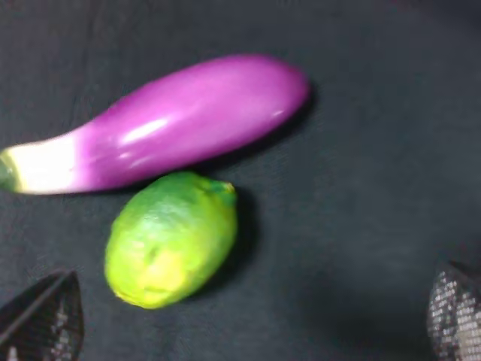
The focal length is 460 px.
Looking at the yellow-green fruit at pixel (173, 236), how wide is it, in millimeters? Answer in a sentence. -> In reality, the yellow-green fruit at pixel (173, 236) is 66 millimeters wide.
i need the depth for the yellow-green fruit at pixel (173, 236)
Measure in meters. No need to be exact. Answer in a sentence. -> From where the picture was taken, the yellow-green fruit at pixel (173, 236) is about 0.24 meters away.
